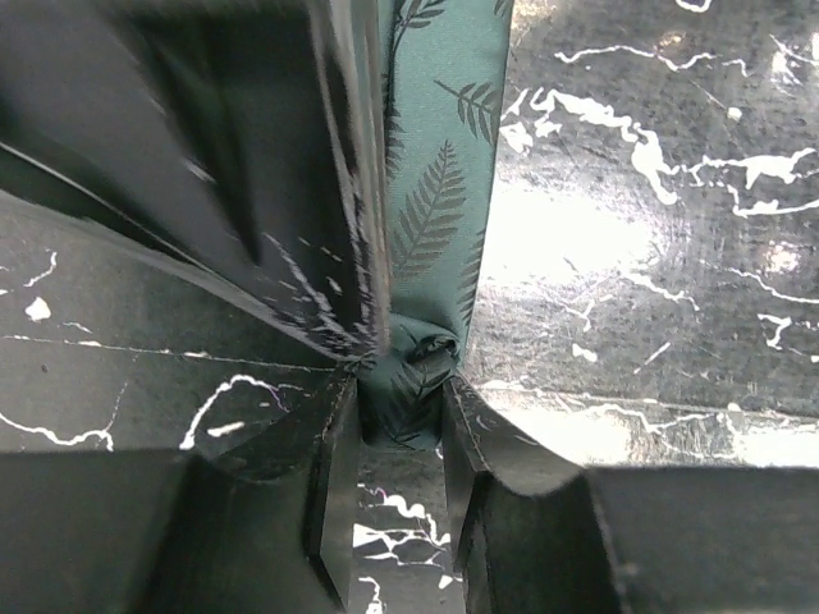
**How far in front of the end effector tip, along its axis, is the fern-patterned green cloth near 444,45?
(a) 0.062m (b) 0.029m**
a

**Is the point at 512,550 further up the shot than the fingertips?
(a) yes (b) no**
b

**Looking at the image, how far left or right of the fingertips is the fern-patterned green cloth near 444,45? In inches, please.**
right: 0.4in

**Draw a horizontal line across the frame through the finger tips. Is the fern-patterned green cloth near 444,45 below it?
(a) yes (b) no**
b

